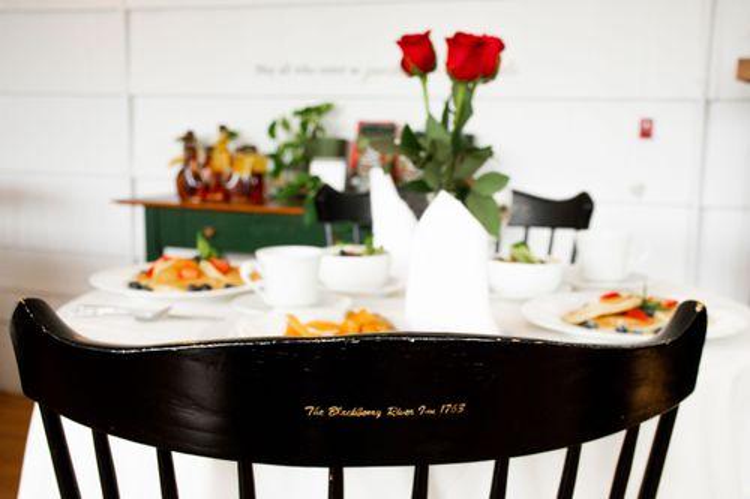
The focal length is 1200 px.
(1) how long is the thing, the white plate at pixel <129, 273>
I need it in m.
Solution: 0.25
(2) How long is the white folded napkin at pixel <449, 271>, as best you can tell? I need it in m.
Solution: 0.17
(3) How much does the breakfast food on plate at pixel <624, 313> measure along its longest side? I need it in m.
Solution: 0.15
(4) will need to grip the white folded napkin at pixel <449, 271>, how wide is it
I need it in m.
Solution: 0.10
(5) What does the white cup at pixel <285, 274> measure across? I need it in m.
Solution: 0.08
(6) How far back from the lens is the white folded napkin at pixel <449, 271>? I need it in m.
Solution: 1.49
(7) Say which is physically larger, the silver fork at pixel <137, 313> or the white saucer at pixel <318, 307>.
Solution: silver fork
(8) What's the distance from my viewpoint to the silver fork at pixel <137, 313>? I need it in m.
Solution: 1.63
